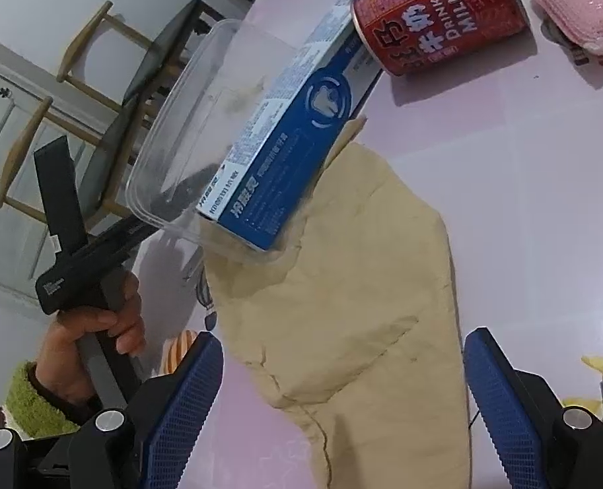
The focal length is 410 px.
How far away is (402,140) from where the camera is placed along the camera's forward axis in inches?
9.09

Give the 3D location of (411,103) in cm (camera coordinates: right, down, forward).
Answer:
(6.7, -8.8, 23.8)

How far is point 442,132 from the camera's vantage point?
8.36 inches

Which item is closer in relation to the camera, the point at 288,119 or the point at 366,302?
the point at 366,302

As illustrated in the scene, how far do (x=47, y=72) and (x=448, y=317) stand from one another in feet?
6.348

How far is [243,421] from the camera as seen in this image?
233 millimetres

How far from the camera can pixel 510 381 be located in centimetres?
8.2

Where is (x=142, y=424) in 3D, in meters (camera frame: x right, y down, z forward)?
(-0.035, 0.038, 0.077)

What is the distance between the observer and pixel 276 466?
202 millimetres

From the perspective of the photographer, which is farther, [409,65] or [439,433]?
[409,65]

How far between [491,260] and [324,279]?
0.306ft

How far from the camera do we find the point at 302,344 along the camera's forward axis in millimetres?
211

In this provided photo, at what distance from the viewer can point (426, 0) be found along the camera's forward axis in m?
0.181

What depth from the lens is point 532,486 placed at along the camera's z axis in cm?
6.1

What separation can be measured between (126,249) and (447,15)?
24.9 centimetres

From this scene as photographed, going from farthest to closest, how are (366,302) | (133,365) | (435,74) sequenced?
(133,365) → (435,74) → (366,302)

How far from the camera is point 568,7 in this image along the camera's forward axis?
0.492ft

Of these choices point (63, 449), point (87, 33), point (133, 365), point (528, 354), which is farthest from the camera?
point (87, 33)

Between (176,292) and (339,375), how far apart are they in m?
0.212

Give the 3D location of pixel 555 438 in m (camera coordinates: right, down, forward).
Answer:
(0.050, 0.040, 0.064)

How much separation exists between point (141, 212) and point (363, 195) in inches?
5.44

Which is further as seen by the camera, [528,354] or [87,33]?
[87,33]

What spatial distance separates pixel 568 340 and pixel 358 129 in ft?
0.607
